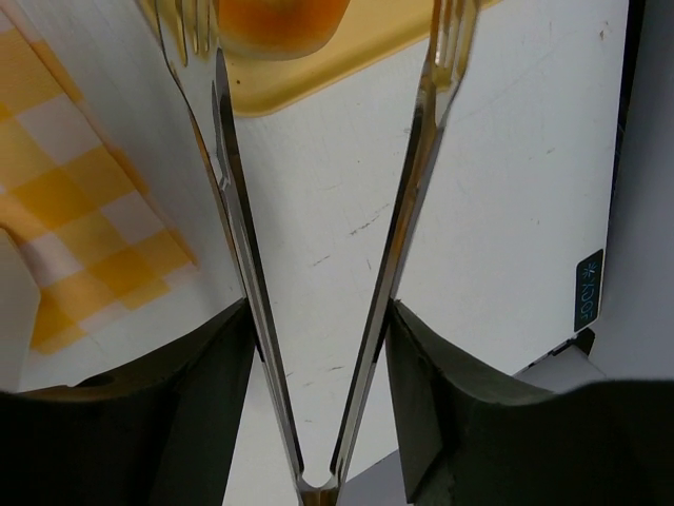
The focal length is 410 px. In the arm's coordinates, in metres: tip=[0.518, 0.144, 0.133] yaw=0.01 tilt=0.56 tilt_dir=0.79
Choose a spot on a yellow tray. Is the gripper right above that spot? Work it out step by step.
Yellow tray: at (377, 28)
Going straight down, the gripper lands at: (248, 200)
Offset right in the image ≈ 0.076 m
Offset up in the image ≈ 0.088 m
Image right, in the arm's axes = (cos(yaw), sin(yaw)) = (cos(0.01), sin(0.01)) = (1.000, 0.010)
Image up, in the arm's axes = (-sin(yaw), cos(yaw)) = (-0.010, 1.000)
Move = offset right · image right + offset up · image up = 0.076 · (1.000, 0.010) + 0.088 · (-0.010, 1.000) = (0.075, 0.089) m
New position = tip + move = (0.518, 0.144) + (0.075, 0.089) = (0.593, 0.233) m
Length of the move = √(0.075² + 0.089²) = 0.116 m
Lined up (within 0.02 m)? 0.116 ≥ 0.02, so no
